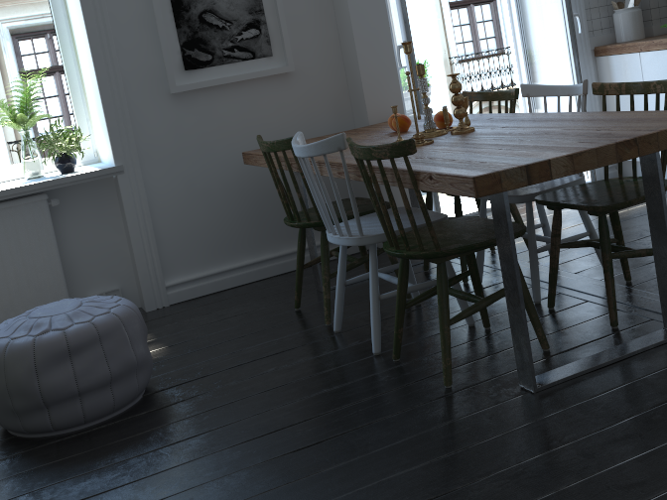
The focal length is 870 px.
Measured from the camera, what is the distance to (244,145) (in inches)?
183

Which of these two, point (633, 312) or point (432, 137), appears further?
point (432, 137)

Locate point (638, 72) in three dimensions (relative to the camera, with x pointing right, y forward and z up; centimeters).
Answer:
(184, 517, 107)

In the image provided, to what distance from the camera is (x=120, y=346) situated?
3.17 m

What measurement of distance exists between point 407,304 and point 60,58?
2633mm

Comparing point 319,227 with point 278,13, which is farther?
point 278,13

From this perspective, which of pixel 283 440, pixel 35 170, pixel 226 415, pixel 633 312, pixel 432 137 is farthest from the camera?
pixel 35 170

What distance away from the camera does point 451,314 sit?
3.60 metres

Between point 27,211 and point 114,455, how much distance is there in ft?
6.06

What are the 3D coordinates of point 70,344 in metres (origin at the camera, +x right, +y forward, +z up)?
(-0.90, 3.05, -0.32)

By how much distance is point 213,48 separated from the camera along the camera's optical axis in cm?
452

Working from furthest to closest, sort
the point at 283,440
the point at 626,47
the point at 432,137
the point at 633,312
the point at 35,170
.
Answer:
1. the point at 626,47
2. the point at 35,170
3. the point at 432,137
4. the point at 633,312
5. the point at 283,440

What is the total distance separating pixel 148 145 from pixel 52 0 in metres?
1.00

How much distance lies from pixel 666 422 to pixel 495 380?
0.61 metres

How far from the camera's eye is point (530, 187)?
3.59 meters

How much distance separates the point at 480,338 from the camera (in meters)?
3.27

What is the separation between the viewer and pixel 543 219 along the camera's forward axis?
394 centimetres

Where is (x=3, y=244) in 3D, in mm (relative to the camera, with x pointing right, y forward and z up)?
(-1600, 4281, 30)

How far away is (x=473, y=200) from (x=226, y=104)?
6.35ft

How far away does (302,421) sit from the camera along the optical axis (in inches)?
112

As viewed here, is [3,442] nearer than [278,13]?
Yes

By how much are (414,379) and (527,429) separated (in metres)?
0.58

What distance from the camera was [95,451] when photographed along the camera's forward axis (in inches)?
115
